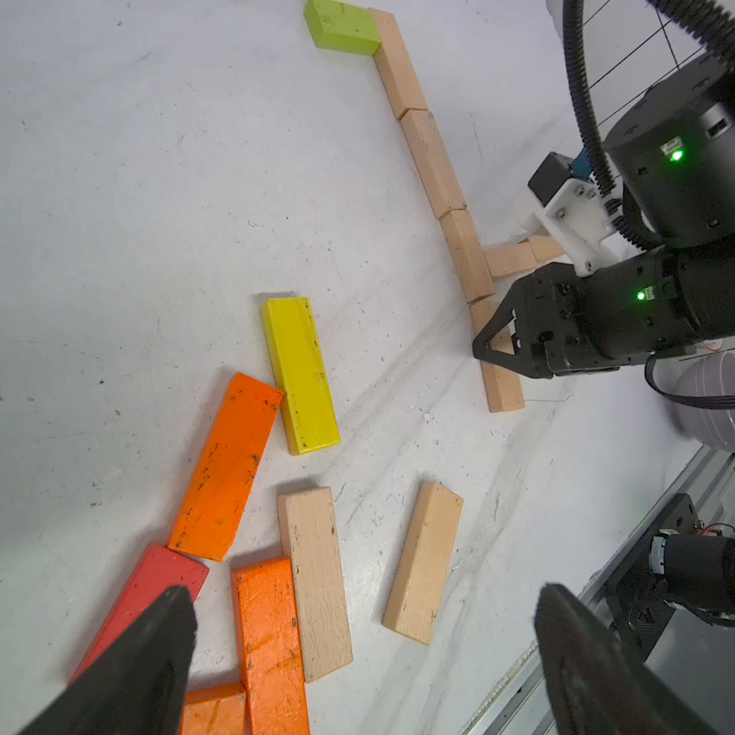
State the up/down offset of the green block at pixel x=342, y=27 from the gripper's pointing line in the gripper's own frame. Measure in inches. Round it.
7 inches up in the wrist view.
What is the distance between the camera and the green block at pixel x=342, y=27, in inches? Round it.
Looks like 13 inches.
